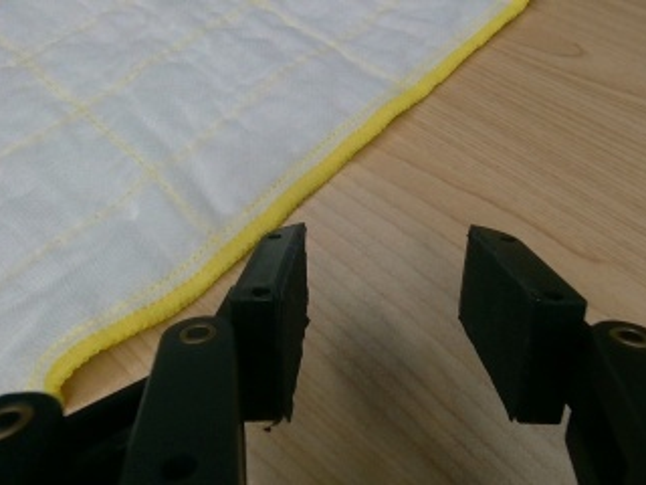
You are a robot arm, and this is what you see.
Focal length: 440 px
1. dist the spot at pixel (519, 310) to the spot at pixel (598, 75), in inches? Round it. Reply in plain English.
The distance of the spot at pixel (519, 310) from the spot at pixel (598, 75) is about 6 in.
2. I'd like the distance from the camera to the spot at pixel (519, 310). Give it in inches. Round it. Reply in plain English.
The spot at pixel (519, 310) appears at a camera distance of 3 in.
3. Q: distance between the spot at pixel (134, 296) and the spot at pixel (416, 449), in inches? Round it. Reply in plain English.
The distance from the spot at pixel (134, 296) to the spot at pixel (416, 449) is 4 in.
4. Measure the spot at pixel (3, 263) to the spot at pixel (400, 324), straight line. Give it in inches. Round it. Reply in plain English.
A string stretched from the spot at pixel (3, 263) to the spot at pixel (400, 324) would measure 5 in.
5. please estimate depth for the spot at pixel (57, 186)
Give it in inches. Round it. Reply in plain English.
The spot at pixel (57, 186) has a depth from the camera of 6 in.
